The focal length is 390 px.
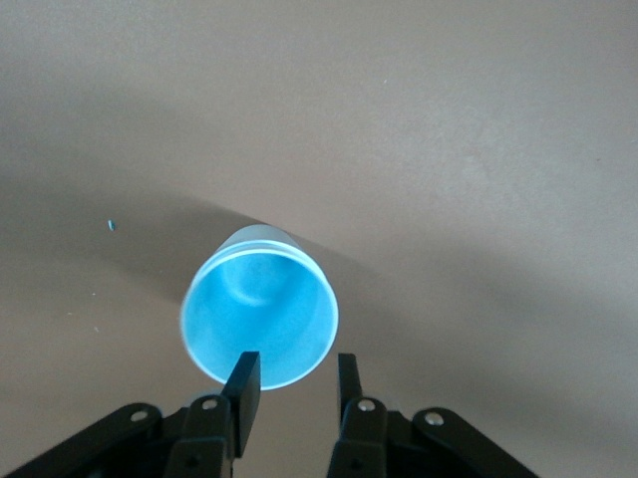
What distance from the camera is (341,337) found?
1.017 feet

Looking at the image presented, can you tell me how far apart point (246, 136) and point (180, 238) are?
86mm

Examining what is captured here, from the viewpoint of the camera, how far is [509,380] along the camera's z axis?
1.118ft

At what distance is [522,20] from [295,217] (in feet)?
0.67

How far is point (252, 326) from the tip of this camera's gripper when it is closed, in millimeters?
101

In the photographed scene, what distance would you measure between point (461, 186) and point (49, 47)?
11.16 inches

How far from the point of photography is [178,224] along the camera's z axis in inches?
10.67

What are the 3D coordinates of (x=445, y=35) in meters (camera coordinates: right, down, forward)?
(0.081, -0.138, 0.254)

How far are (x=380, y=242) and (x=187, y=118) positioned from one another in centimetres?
15.9

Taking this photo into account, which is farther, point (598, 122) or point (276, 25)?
point (598, 122)

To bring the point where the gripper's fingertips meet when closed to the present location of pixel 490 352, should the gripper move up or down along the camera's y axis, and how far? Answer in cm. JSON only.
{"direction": "down", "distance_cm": 3.1}

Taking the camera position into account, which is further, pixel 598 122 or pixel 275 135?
pixel 598 122

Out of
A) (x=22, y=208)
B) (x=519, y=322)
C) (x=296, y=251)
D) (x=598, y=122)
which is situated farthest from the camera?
(x=519, y=322)

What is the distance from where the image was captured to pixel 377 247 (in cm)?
29.1

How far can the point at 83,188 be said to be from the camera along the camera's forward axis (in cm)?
25.7

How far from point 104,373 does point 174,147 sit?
0.18 m

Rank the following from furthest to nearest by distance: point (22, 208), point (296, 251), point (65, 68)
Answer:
point (22, 208) → point (65, 68) → point (296, 251)

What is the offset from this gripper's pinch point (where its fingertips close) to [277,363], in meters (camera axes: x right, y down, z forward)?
(-0.015, 0.007, 0.056)

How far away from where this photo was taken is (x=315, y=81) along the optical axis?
0.25 m

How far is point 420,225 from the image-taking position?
290 mm

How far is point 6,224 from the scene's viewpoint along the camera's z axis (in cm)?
25.9

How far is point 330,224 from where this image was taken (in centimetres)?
28.2

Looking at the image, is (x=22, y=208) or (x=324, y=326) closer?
(x=324, y=326)

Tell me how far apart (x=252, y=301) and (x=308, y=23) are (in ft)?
0.63

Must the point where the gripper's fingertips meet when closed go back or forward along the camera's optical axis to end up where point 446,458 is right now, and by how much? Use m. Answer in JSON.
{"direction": "back", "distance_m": 0.067}

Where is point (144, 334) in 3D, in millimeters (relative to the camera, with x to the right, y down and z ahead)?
(-135, 69, 292)

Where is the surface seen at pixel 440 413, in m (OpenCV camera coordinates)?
(0.034, 0.049, 0.110)
